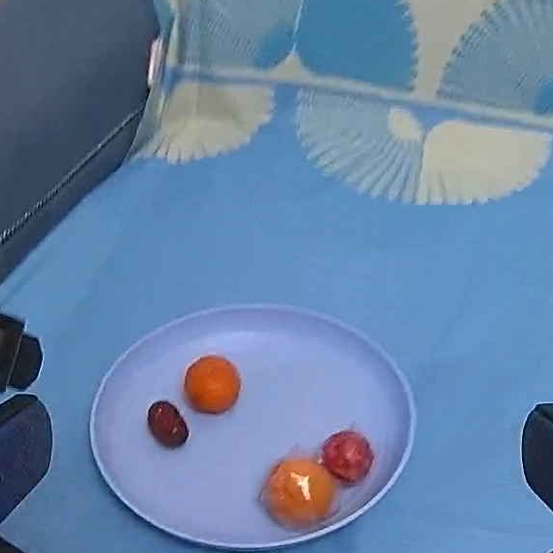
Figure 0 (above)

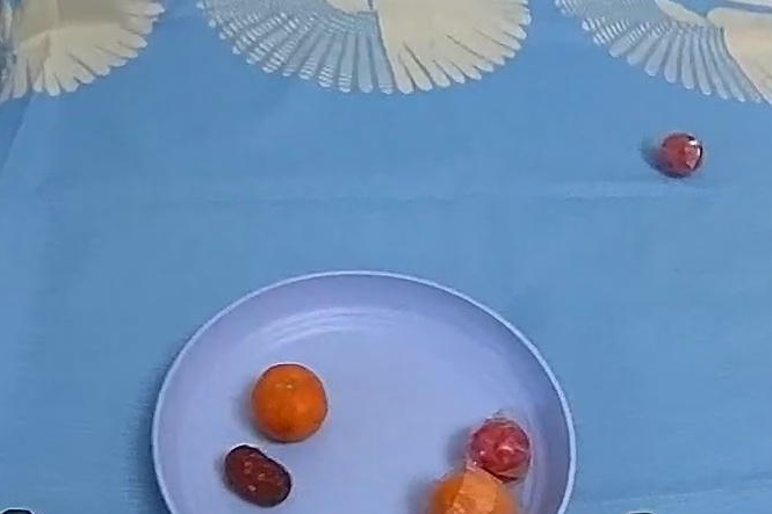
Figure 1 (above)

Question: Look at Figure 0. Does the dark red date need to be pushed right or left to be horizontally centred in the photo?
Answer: right

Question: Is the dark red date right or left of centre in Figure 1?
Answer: left

